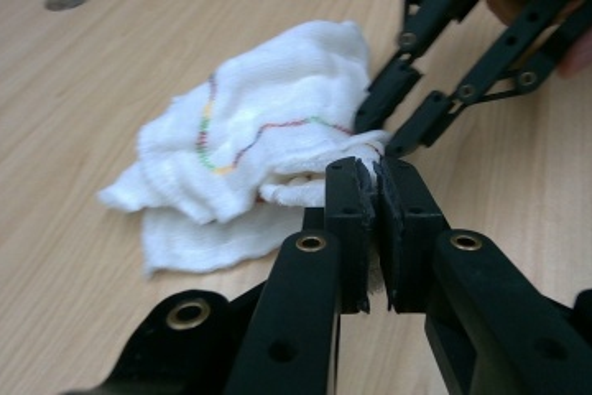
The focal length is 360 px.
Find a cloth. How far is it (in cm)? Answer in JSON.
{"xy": [237, 148], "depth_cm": 17.6}
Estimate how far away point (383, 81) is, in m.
0.16
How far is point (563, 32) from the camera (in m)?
0.13
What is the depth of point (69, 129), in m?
0.24
